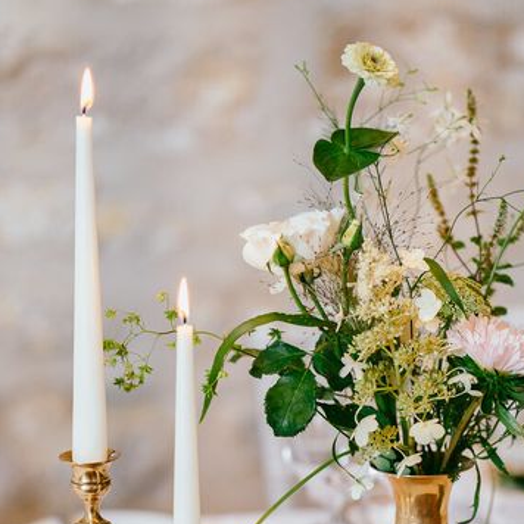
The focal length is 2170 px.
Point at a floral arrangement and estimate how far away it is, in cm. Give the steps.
Pixel: (402, 290)
Edges: (353, 458), (451, 100)
Span in the image = √((451 − 353)² + (458 − 100)²) = 371 px
True span ≈ 24.2 cm
Depth = focal length × true span ÷ span in the image = 2170 × 24.2 ÷ 371 = 141.5 cm
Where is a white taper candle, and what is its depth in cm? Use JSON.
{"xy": [186, 512], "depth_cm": 135.9}
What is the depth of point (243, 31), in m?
2.577
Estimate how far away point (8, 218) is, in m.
2.543
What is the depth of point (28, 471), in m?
2.641
